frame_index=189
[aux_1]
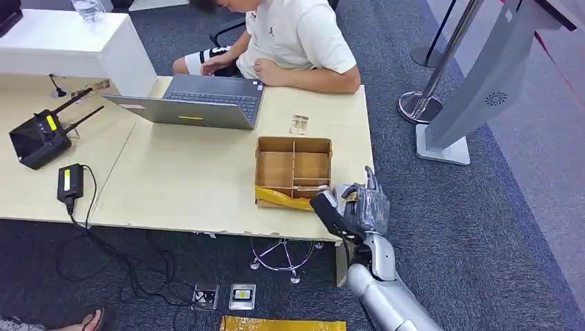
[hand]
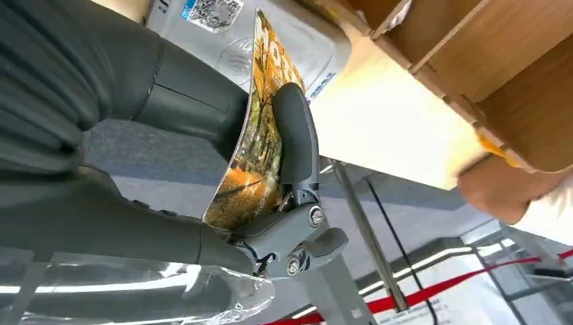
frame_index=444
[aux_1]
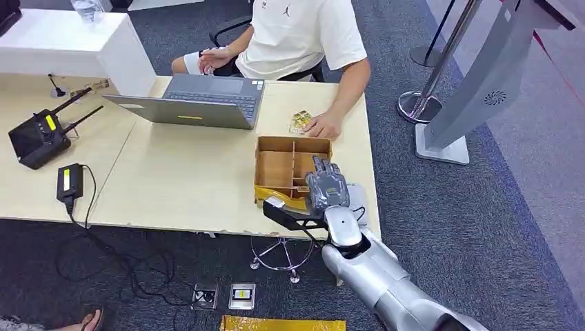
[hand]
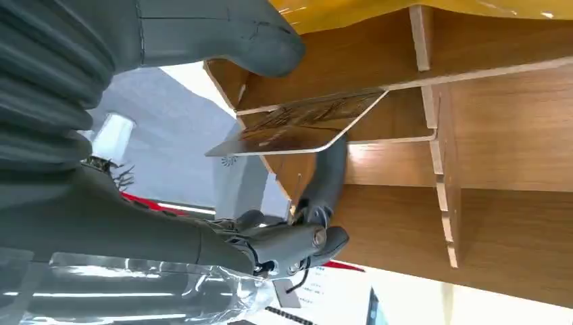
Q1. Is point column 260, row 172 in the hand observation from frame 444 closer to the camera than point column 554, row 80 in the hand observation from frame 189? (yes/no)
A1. No

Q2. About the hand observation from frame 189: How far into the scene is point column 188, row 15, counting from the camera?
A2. Roughly 5.7 inches

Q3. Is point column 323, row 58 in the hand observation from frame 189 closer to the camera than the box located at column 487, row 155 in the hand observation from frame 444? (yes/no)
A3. No

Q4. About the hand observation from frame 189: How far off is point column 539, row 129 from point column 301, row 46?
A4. Roughly 5.8 inches

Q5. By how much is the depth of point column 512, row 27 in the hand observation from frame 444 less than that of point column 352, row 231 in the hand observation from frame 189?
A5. 111.7 inches

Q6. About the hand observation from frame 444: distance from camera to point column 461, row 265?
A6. Roughly 6.8 inches

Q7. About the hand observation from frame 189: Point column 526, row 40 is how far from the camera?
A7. Roughly 6.5 inches

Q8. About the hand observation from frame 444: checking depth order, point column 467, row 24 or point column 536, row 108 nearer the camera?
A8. Point column 467, row 24

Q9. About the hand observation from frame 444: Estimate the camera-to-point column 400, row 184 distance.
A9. Roughly 8.3 inches

